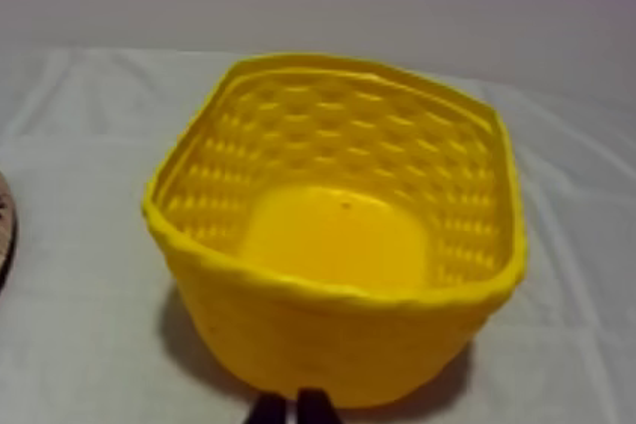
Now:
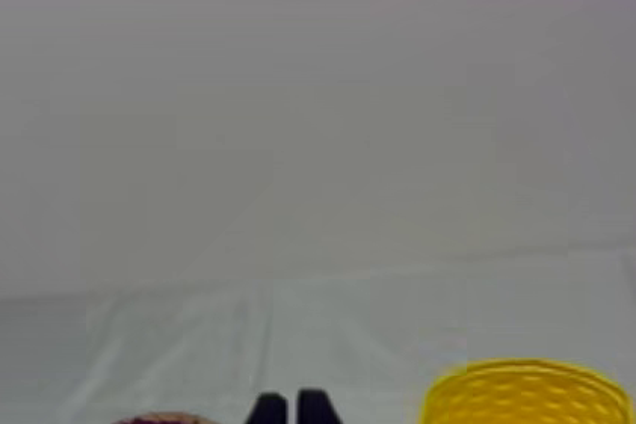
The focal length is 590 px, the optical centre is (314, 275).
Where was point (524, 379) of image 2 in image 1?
[359, 95]
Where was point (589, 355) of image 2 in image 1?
hidden
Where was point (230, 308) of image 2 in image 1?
[24, 67]
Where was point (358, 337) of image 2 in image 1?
[159, 96]
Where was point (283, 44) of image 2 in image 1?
out of view
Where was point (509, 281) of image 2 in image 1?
hidden
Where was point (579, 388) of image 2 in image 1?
[431, 116]
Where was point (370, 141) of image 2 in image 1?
out of view
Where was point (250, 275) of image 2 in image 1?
[55, 43]
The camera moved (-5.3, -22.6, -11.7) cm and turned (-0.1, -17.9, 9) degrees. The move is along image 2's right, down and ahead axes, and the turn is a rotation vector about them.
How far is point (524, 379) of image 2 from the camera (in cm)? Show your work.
In image 1: (359, 95)
Lens distortion: too large to triangulate
Estimated depth ≈ 48.0 cm
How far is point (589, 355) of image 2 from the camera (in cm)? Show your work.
In image 1: hidden, so can't triangulate
Estimated depth ≈ 57.0 cm
